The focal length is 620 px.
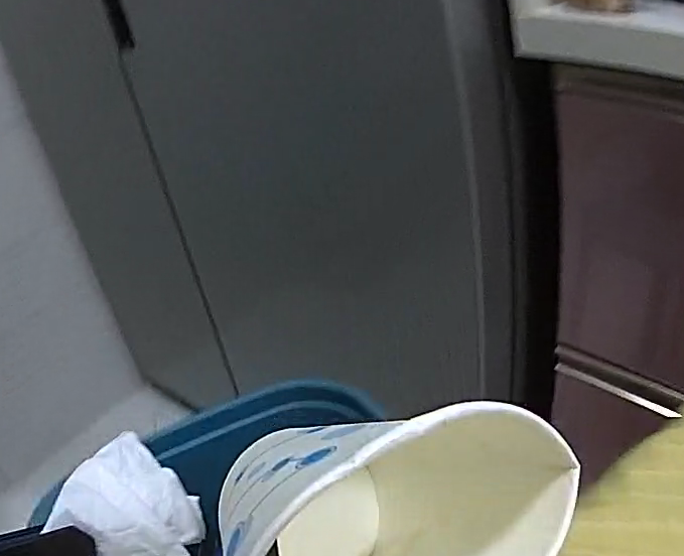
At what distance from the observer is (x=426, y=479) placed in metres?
0.16

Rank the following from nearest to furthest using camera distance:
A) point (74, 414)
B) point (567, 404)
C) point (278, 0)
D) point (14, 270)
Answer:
point (278, 0) → point (567, 404) → point (14, 270) → point (74, 414)

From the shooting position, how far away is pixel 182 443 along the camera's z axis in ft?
1.06

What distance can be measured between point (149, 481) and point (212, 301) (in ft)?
2.62

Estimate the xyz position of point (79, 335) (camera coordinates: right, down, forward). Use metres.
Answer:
(-0.586, 0.118, 1.295)

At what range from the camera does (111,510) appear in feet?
0.60

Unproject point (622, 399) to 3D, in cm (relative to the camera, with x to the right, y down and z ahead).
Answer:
(32.5, 12.2, 65.0)

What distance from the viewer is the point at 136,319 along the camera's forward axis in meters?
1.25

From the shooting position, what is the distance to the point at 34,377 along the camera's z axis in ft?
4.05

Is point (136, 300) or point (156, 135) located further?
point (136, 300)

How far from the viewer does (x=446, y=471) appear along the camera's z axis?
0.513ft

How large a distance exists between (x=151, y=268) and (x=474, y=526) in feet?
3.29

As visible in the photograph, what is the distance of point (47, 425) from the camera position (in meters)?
1.28

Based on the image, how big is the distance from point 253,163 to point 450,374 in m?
0.34

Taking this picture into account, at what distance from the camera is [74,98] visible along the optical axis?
0.94 meters

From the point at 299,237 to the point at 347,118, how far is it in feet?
0.63

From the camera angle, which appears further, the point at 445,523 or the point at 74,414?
the point at 74,414

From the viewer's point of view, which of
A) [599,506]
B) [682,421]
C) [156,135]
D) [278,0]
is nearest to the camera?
[599,506]

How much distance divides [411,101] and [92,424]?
1.17 metres

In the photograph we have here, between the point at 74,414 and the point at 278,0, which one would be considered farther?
the point at 74,414

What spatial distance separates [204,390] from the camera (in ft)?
3.94

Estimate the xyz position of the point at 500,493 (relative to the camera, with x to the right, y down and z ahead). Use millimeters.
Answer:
(42, 53, 149)

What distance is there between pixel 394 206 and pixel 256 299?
0.34 metres
